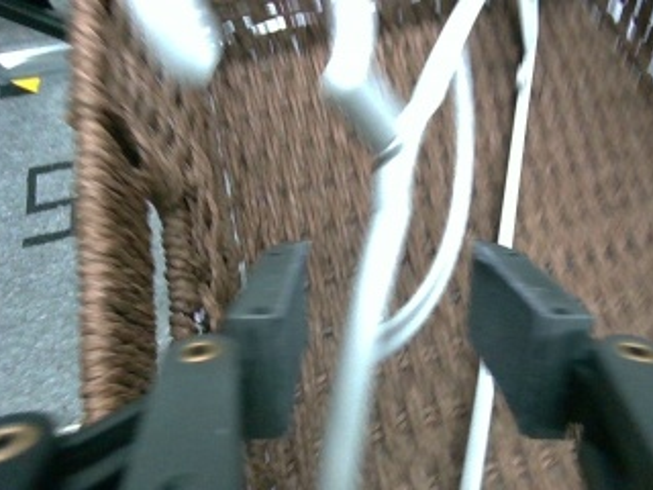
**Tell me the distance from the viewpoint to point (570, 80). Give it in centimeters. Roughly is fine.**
24 cm

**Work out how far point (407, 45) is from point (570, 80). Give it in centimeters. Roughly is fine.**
10 cm

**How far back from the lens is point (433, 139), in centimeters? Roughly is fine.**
24 cm

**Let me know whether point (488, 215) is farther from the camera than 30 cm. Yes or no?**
no

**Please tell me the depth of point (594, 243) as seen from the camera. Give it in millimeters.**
204 mm

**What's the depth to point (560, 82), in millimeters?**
245 mm

